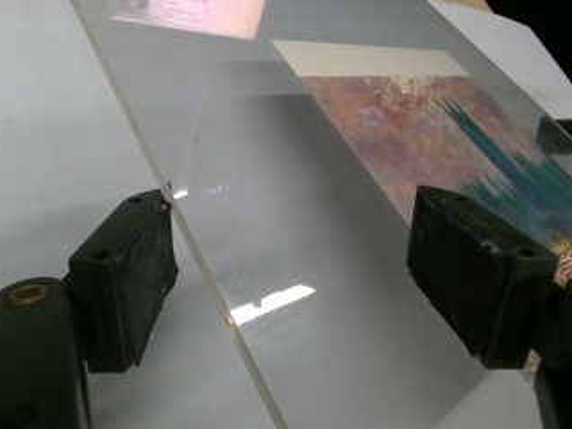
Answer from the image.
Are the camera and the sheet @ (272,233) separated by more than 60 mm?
yes
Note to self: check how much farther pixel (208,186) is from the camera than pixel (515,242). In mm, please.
56 mm
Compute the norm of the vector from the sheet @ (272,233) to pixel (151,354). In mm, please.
52 mm
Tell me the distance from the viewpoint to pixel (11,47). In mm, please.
123 mm
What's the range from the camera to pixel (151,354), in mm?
107 mm
